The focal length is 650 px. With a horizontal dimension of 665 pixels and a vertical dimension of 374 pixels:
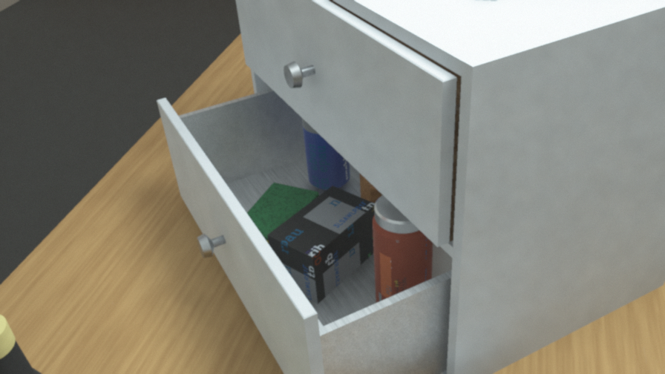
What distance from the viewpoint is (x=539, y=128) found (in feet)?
1.65

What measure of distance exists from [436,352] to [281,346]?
0.15 m

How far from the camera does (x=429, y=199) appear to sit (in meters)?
0.53

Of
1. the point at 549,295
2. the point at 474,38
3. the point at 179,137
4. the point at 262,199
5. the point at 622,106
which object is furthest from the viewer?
the point at 262,199

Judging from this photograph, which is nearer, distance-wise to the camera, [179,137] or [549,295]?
[549,295]

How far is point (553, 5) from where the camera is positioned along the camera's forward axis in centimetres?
52.1

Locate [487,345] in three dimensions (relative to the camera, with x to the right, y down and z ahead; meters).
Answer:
(0.149, 0.153, 0.627)

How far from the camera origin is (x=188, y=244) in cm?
86.1

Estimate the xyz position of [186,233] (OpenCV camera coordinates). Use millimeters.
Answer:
(-198, 63, 881)

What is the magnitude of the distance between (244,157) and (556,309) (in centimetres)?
48.2

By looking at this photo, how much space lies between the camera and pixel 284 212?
81.7cm

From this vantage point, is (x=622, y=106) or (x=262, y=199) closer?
(x=622, y=106)

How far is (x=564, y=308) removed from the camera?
0.66 meters

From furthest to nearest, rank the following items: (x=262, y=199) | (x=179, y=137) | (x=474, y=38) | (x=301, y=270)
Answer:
(x=262, y=199) > (x=179, y=137) > (x=301, y=270) > (x=474, y=38)

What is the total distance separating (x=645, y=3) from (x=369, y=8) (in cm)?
21.8

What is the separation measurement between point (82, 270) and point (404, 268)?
17.13 inches

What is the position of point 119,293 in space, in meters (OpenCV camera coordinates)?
(-0.260, 0.130, 0.793)

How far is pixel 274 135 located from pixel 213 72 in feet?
1.37

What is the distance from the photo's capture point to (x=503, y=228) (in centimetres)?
54.6

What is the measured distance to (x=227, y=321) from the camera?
2.437ft

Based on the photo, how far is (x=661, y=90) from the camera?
0.55 metres

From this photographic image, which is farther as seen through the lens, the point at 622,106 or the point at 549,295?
the point at 549,295

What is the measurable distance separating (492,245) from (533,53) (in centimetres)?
17.1
